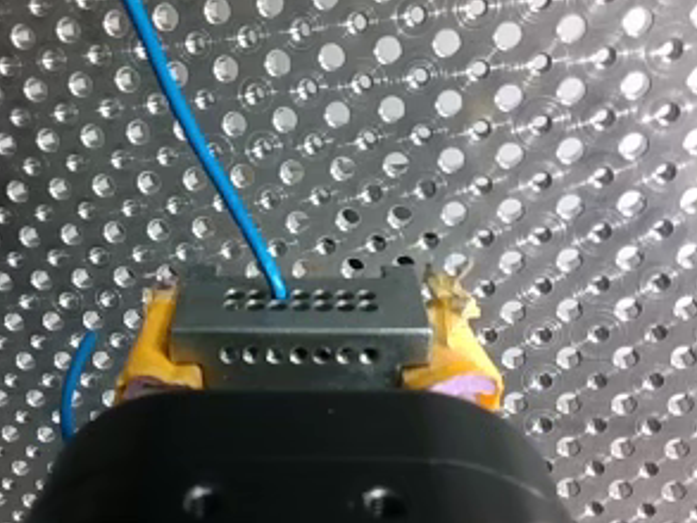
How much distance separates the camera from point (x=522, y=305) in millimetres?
Roughly 299 millimeters.
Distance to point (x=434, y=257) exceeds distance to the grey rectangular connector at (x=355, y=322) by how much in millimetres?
Roughly 168 millimeters.
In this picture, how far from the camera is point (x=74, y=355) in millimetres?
Roughly 340 millimeters.
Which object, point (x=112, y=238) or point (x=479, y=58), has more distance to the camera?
Point (x=112, y=238).
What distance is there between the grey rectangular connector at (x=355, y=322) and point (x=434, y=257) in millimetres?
Roughly 172 millimeters.
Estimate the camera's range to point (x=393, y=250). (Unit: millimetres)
Roughly 298 millimeters.
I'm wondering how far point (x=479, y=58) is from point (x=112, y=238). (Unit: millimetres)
Roughly 174 millimeters.
